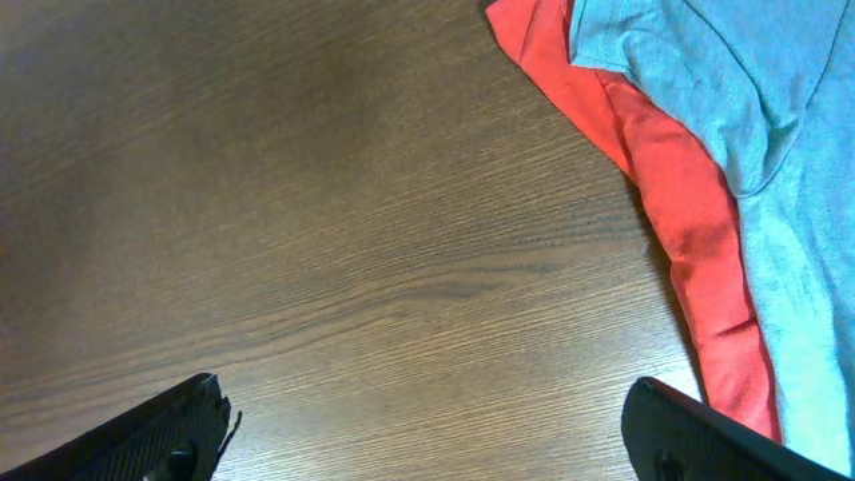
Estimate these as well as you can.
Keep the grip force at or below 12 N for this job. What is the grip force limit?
12 N

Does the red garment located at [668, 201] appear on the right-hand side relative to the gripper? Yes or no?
yes

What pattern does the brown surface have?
Woodgrain

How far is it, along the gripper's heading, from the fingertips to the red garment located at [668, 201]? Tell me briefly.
Approx. 6 inches.

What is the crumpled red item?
Cloth

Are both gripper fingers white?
No, the gripper fingers are black.

